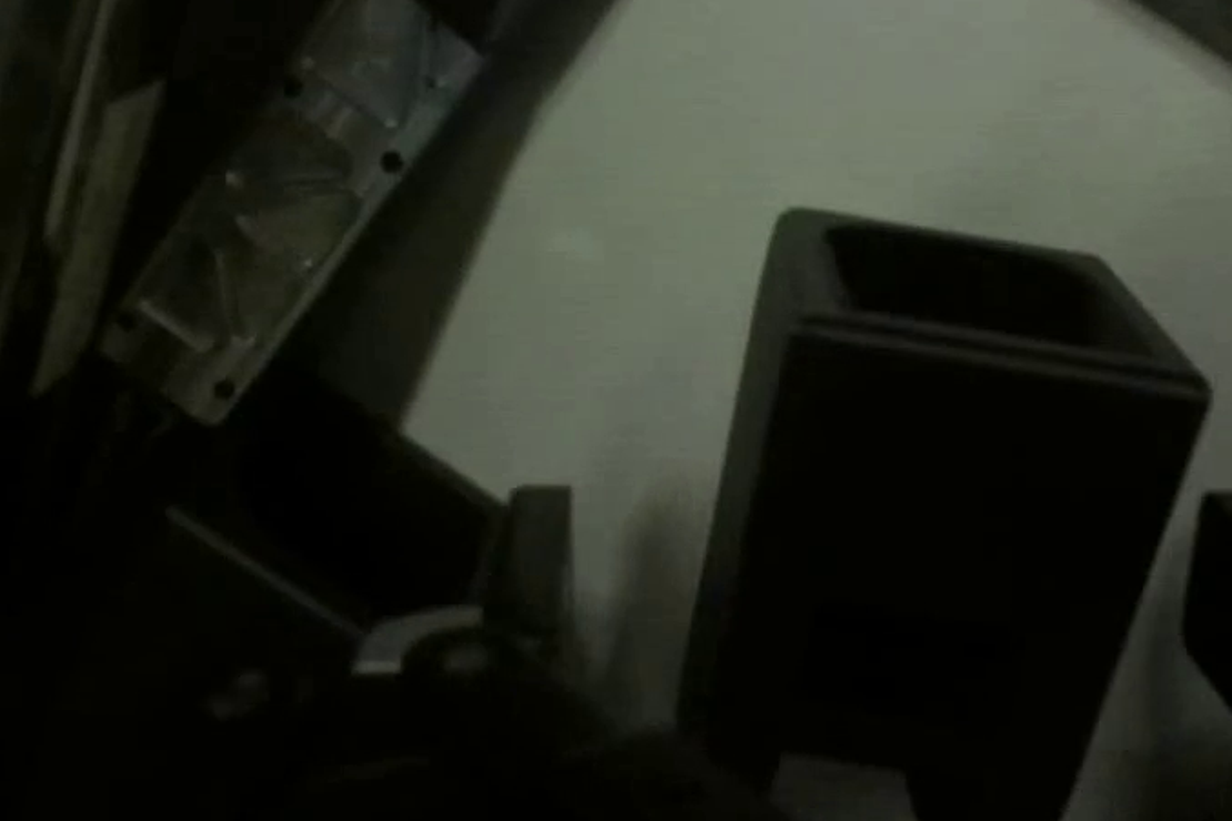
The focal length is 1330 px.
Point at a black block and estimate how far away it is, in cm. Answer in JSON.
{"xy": [969, 390], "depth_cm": 14.5}
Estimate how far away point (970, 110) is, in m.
0.177
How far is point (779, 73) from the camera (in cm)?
17.6
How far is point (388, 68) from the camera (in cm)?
17.0
